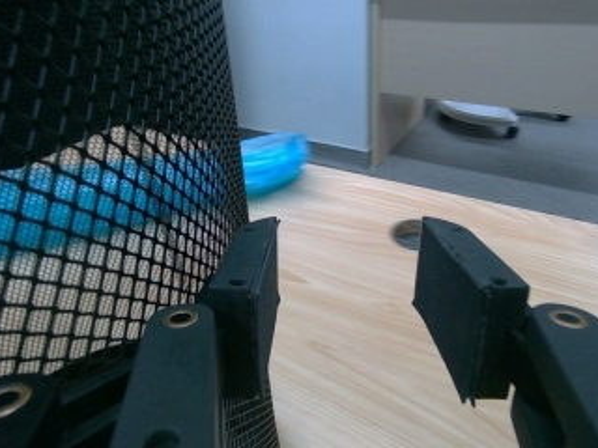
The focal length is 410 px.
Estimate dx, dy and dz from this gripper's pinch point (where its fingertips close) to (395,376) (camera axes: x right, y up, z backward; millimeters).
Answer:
(51, -95, -156)

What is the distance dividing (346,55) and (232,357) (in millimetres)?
1587

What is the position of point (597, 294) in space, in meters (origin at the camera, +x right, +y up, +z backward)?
(0.231, -0.054, -0.305)

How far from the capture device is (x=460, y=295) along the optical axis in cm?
7.8

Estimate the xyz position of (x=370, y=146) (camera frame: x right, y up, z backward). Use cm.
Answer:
(30.1, 32.4, -168.4)

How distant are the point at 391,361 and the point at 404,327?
3.2cm

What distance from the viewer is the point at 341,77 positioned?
1.572 meters

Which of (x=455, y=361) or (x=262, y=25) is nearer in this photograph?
(x=455, y=361)

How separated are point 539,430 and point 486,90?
4.864ft

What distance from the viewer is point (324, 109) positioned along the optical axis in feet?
5.567

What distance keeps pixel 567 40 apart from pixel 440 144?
2.427 ft

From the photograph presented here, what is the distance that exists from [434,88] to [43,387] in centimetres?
155.4

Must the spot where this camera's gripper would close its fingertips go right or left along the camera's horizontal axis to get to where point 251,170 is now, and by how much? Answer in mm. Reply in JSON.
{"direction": "left", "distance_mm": 65}

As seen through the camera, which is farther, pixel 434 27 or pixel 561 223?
pixel 434 27

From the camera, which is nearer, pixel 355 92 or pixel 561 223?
pixel 561 223

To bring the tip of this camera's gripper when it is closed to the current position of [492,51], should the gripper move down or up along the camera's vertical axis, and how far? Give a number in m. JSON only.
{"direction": "up", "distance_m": 0.553}

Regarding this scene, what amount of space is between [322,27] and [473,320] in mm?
1605

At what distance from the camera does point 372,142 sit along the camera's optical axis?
1.674 meters

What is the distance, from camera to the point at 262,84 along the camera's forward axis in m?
1.785

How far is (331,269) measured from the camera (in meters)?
0.357

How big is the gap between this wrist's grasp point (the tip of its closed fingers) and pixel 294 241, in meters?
0.285

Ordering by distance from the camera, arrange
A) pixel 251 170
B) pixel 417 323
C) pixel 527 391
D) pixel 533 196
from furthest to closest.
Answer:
pixel 533 196, pixel 251 170, pixel 417 323, pixel 527 391

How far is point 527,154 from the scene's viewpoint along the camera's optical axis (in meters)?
1.694

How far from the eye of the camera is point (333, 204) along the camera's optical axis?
442 millimetres

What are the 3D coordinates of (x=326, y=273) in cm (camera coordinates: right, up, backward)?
(2.4, -4.3, -35.5)

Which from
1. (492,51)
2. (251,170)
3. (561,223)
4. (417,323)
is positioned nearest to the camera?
(417,323)

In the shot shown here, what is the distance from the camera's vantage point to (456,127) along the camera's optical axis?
195.5 centimetres
